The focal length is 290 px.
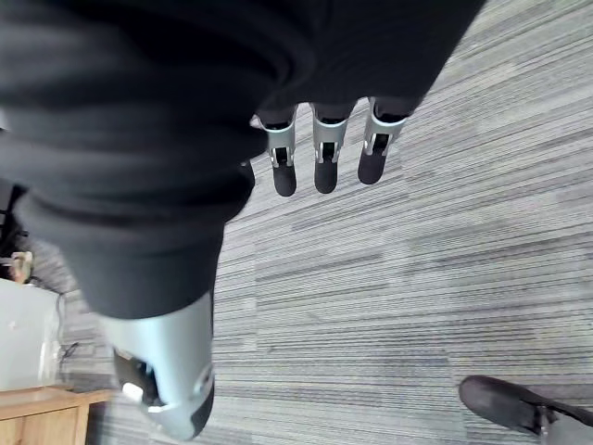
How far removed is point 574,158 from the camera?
0.48 meters

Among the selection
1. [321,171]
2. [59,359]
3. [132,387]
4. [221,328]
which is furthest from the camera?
[59,359]

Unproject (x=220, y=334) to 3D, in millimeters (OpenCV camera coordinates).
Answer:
(-179, 279, 838)

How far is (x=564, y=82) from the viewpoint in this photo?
1.660ft

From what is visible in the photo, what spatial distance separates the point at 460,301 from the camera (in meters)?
0.53

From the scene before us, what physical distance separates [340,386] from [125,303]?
646 mm

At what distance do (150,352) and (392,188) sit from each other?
25.37 inches

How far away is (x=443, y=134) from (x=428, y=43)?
2.081 feet

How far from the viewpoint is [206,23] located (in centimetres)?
4.5

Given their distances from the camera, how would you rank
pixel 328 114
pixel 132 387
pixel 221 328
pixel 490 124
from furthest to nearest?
1. pixel 221 328
2. pixel 490 124
3. pixel 328 114
4. pixel 132 387

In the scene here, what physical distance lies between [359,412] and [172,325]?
63.6cm

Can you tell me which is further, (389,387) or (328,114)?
(389,387)

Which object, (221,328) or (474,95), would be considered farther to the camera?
(221,328)

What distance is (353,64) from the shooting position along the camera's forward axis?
0.235 feet

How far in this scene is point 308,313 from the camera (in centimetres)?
69.3

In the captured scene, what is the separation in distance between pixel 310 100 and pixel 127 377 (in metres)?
0.09

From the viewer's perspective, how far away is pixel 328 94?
0.08 m

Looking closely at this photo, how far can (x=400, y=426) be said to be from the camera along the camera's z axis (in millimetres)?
542

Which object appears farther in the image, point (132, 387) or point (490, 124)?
point (490, 124)

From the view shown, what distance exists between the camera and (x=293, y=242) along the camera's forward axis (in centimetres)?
76.0

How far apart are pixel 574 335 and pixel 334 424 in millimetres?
447

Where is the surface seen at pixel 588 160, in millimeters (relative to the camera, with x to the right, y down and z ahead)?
(498, -123, 469)

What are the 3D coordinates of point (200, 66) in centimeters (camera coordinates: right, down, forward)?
(-1.3, -2.7, 4.7)
